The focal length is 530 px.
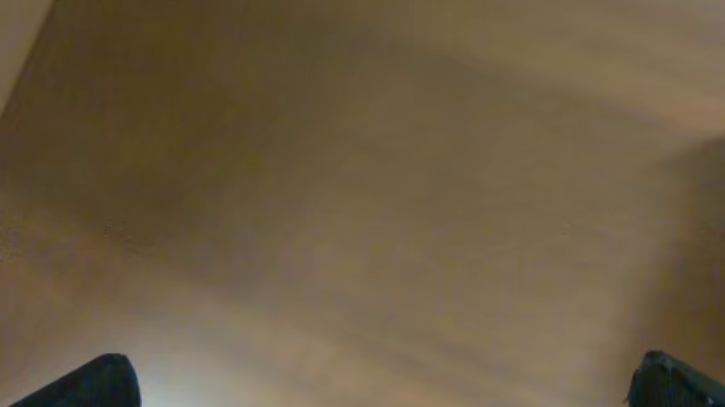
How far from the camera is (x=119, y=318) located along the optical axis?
48.7 centimetres

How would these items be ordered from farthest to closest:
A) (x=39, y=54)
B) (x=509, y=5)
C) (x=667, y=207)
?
(x=39, y=54) > (x=509, y=5) > (x=667, y=207)

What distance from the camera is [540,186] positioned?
43.2 centimetres

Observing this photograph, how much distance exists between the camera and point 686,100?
0.419 metres

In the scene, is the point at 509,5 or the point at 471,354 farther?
the point at 509,5

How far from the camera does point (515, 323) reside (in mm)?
422

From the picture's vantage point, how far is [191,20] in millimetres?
514

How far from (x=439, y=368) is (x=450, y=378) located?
12 mm

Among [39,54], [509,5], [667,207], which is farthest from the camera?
[39,54]

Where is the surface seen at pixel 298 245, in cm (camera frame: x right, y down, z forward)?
(-5.5, 3.6, 46.4)

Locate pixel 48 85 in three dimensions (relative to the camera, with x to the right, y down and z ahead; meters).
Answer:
(-0.310, -0.117, 0.534)

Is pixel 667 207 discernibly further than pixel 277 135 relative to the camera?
No

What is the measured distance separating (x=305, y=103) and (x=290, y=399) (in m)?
0.257

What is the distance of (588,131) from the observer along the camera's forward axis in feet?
1.414

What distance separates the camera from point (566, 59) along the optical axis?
0.442 m

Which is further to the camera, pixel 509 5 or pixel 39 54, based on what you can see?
pixel 39 54

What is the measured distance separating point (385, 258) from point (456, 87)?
16.1 centimetres

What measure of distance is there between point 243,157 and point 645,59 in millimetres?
359

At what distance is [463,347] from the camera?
428 millimetres

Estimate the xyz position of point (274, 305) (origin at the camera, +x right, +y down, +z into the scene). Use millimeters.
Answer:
(-75, 87, 461)

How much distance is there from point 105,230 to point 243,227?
0.135 metres

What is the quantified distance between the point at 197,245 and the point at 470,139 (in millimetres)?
258

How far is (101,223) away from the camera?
1.649 ft
